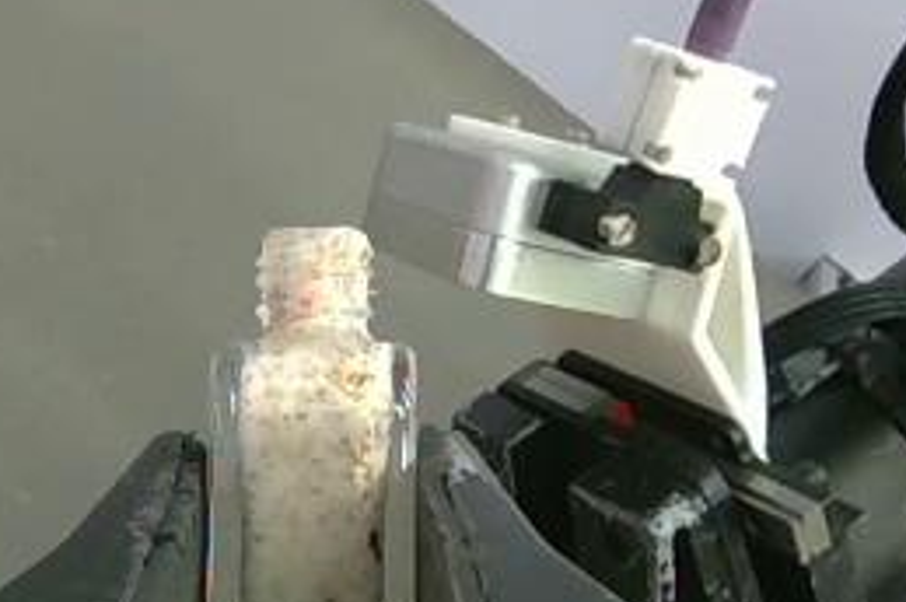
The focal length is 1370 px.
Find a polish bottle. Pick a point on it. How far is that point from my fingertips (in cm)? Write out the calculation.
Where the fingertips would meet: pixel (310, 468), depth ≈ 14.9 cm
Polish bottle: pixel (309, 586), depth ≈ 12.8 cm
Forward = object depth - fingertip depth = 12.8 - 14.9 = -2.1 cm
Right of the fingertips ≈ 0.0 cm
Down from the fingertips ≈ 0.8 cm
Distance = √(forward² + right² + down²) = √((-2.1)² + 0.0² + 0.8²) = 2.2 cm
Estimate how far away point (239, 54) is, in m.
0.584
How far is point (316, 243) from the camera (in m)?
0.143
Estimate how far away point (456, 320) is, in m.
0.534
